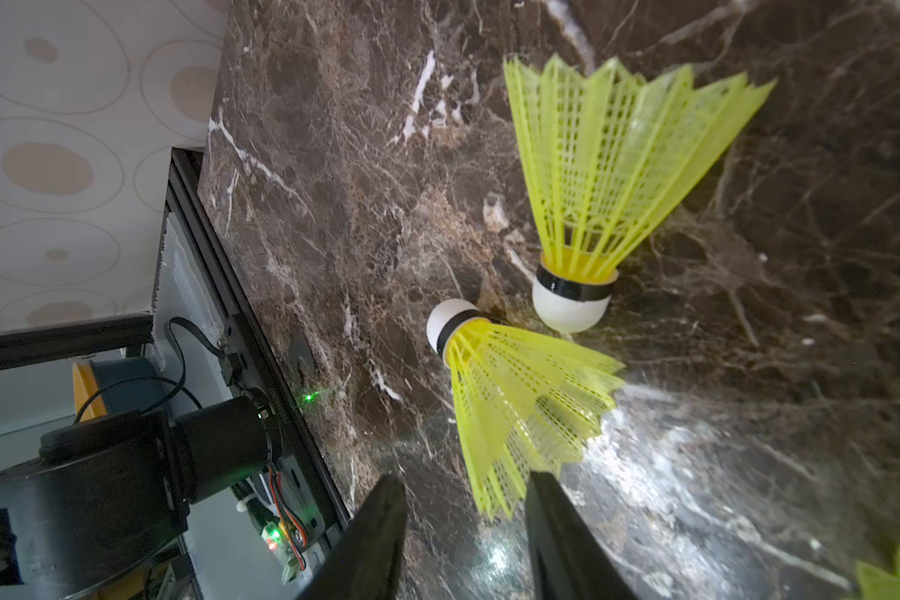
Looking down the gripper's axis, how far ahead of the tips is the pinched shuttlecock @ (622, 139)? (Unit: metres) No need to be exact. 0.02 m
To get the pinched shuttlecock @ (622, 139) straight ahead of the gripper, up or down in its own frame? Up
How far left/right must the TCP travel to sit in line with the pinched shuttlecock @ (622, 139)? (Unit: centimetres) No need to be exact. Right: 3 cm
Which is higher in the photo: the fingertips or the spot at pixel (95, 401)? The spot at pixel (95, 401)
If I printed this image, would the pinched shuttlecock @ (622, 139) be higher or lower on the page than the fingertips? Higher
